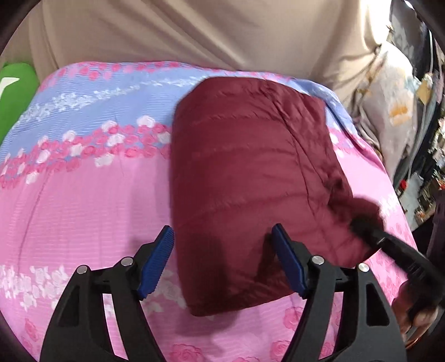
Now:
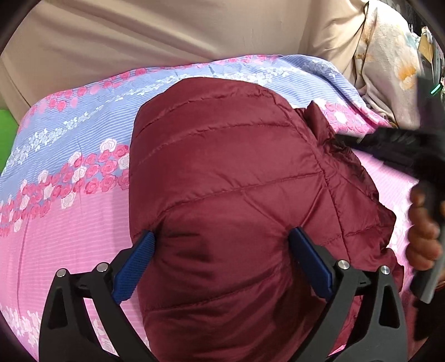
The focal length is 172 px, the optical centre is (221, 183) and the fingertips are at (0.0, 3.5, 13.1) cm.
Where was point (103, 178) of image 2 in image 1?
[144, 147]
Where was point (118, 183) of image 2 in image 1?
[160, 153]
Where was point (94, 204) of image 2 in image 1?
[137, 166]
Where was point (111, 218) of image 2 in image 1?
[156, 179]
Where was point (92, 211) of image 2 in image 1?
[134, 172]
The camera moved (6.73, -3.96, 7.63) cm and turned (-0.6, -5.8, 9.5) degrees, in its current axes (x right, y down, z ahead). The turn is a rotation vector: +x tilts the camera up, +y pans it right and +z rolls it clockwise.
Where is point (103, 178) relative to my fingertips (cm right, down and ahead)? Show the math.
In image 1: (144, 147)
Lens distortion: too large to triangulate
Depth by eye ≈ 22.8 cm
Right of the camera ≈ -19.0 cm
Down from the camera ≈ -0.8 cm
Offset = (right, down, depth) − fingertips = (-19.0, -0.8, 22.8) − (0.0, 3.5, 13.1) = (-19.0, -4.3, 9.7) cm
Between the fingers? no
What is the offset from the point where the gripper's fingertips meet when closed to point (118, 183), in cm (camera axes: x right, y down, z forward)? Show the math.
In image 1: (160, 153)
Lens distortion: too large to triangulate
Depth by eye ≈ 22.2 cm
Right of the camera ≈ -15.3 cm
Down from the camera ≈ 0.1 cm
Offset = (right, down, depth) − fingertips = (-15.3, 0.1, 22.2) − (0.0, 3.5, 13.1) = (-15.3, -3.4, 9.1) cm
Between the fingers? no
